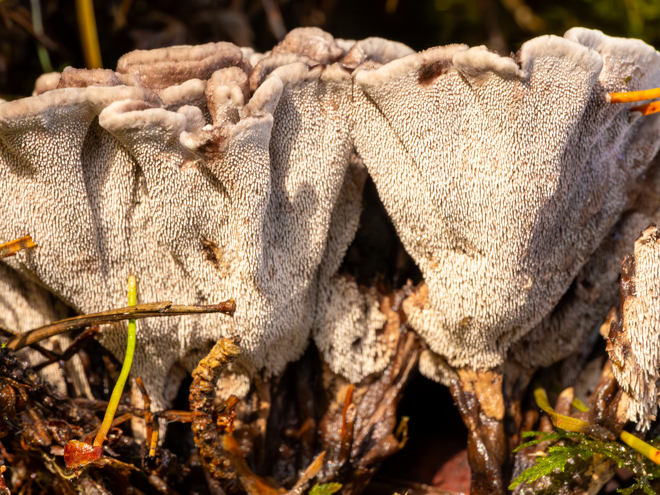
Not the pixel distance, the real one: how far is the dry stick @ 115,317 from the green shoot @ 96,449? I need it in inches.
approximately 0.6 inches

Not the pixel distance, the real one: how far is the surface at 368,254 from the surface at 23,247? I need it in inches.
approximately 1.7 inches

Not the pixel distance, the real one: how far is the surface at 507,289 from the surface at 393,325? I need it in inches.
approximately 0.7 inches

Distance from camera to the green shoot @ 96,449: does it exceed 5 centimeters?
yes

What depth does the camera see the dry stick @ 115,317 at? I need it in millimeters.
approximately 89 millimeters

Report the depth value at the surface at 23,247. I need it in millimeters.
approximately 87 millimeters

